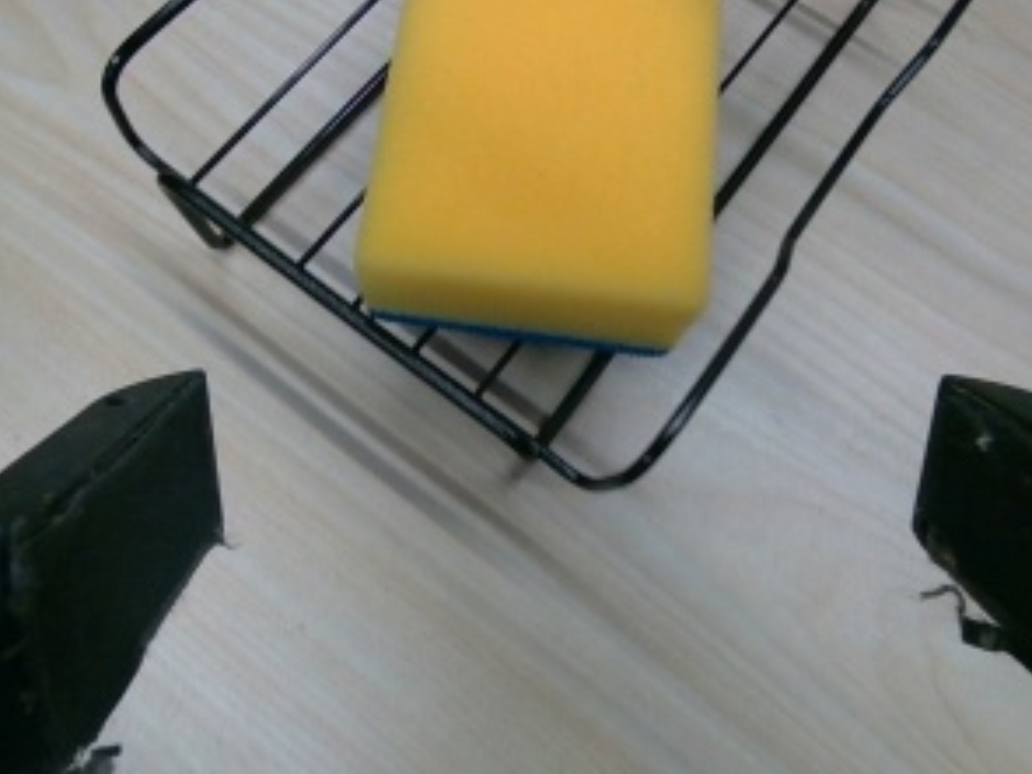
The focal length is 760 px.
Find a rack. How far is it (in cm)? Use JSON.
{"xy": [264, 187], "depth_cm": 22.3}
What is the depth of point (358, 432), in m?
0.202
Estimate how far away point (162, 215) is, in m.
0.219
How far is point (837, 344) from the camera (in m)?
0.215
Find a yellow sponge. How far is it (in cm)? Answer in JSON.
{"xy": [540, 187], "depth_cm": 15.6}
